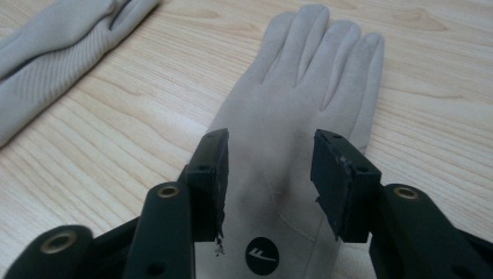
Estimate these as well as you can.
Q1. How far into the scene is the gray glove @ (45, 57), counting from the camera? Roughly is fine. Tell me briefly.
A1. Looks like 18 centimeters.

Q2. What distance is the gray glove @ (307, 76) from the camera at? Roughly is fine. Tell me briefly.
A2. The depth is 16 centimeters.

